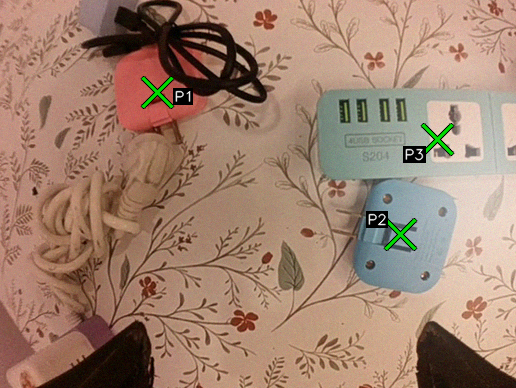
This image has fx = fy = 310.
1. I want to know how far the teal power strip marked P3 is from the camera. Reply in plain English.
From the lens, the teal power strip marked P3 is about 15.5 cm away.
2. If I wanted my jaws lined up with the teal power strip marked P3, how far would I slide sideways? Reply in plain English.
Seen from the wrist camera, the teal power strip marked P3 is offset from the fingertips by 8.3 cm right.
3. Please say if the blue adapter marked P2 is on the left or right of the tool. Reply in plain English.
In this image, the blue adapter marked P2 sits on the gripper's right.
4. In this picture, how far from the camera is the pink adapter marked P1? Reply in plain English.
The pink adapter marked P1 sits 18.9 cm from the camera.
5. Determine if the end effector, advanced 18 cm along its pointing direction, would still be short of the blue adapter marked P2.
No
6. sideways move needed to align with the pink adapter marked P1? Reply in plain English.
For the fingers to line up with the pink adapter marked P1, the hand should shift 8.3 cm left.
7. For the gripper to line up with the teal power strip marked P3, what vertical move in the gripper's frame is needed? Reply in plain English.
Seen from the wrist camera, the teal power strip marked P3 sits off the gripper axis vertically, at 4.3 cm up.
